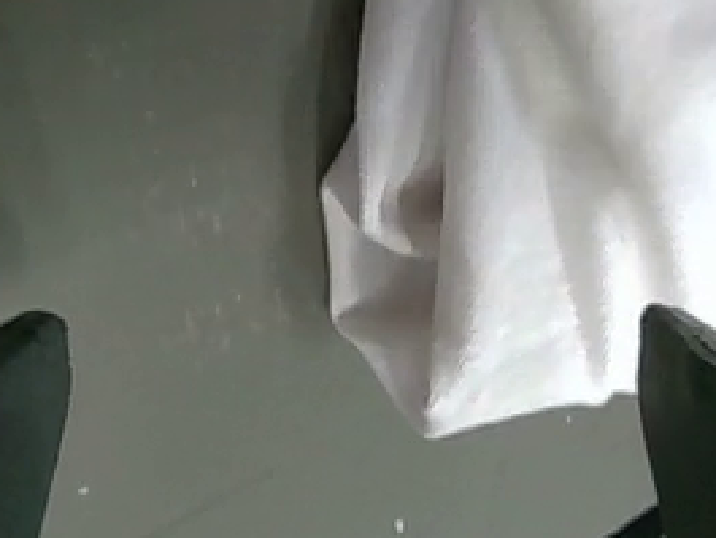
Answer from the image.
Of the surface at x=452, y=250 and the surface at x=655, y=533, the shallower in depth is the surface at x=452, y=250.
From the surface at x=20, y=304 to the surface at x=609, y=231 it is 9 cm.
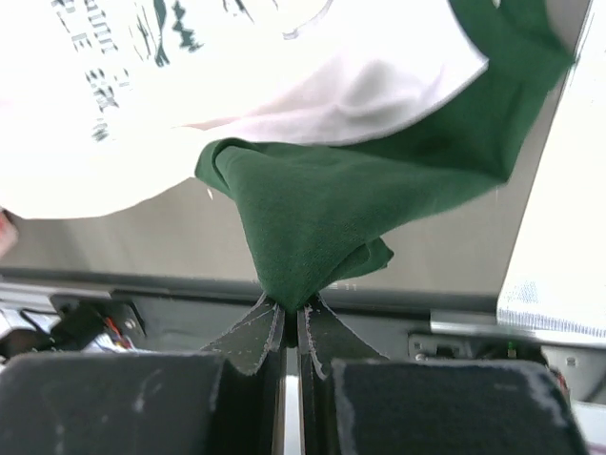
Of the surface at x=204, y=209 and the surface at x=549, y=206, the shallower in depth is the surface at x=549, y=206.
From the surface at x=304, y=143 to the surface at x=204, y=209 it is 15 cm.
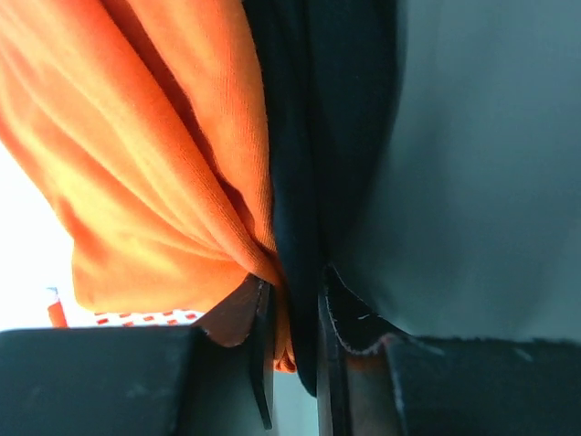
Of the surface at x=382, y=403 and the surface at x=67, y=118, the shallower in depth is the surface at x=382, y=403.
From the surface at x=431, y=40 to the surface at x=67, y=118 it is 12 cm.
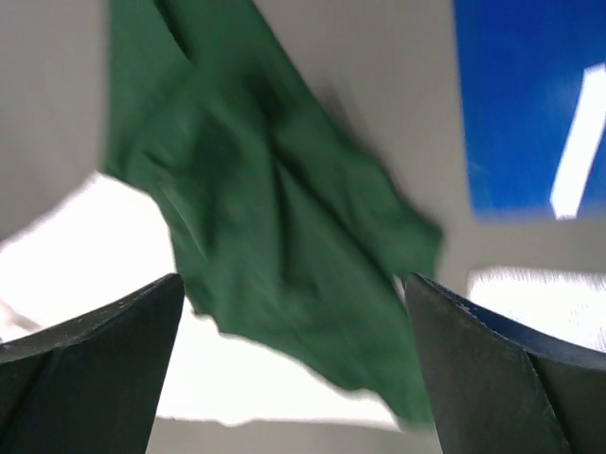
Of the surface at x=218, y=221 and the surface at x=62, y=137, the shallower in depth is the surface at x=218, y=221.
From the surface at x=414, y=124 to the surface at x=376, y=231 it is 8 cm.
